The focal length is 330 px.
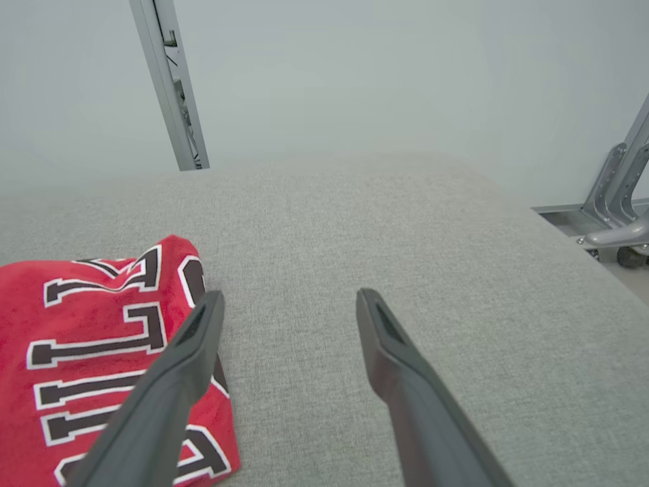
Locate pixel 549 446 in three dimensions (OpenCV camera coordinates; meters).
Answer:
(0.106, 0.095, 0.164)

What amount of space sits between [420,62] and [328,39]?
7.21 inches

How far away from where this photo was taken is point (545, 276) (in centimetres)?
26.5

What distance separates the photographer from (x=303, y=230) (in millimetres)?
303

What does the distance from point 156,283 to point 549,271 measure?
28.0cm

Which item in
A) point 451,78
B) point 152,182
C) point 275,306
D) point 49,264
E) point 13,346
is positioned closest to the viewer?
point 13,346

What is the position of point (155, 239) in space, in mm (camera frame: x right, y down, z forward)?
(-153, -4, 286)

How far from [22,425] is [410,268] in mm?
247

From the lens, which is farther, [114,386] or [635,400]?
[635,400]

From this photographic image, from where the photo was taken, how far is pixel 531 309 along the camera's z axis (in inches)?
9.31

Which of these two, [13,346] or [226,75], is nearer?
[13,346]

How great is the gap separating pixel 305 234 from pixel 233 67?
0.470m

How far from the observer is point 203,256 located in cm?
26.8

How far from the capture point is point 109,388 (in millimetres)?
144

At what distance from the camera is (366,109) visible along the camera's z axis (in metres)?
0.695

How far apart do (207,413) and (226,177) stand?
1.009 feet

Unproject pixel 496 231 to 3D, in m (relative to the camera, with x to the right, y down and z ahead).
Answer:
(0.152, -0.010, 0.314)

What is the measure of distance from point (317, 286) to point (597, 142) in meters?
0.904

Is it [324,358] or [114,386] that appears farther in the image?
[324,358]

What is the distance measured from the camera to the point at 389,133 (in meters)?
0.736

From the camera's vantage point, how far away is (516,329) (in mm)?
222

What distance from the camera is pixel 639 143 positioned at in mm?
817

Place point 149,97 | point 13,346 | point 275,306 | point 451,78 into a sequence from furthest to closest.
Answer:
1. point 451,78
2. point 149,97
3. point 275,306
4. point 13,346
